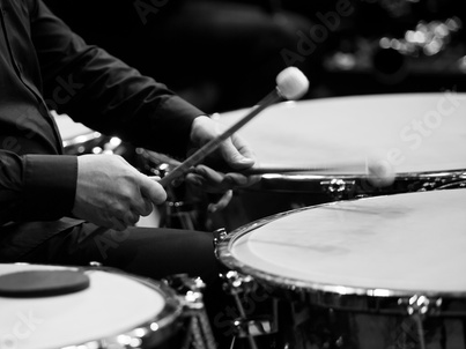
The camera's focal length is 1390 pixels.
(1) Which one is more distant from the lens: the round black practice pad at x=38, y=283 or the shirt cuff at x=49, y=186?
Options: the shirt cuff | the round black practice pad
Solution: the shirt cuff
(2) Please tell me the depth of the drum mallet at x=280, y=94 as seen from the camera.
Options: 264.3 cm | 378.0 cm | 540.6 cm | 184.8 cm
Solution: 184.8 cm
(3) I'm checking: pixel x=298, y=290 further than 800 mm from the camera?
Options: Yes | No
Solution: Yes
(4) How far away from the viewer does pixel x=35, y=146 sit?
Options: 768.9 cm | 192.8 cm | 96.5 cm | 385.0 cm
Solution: 192.8 cm
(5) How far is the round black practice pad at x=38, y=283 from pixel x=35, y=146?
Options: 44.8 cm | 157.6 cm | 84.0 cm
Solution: 44.8 cm
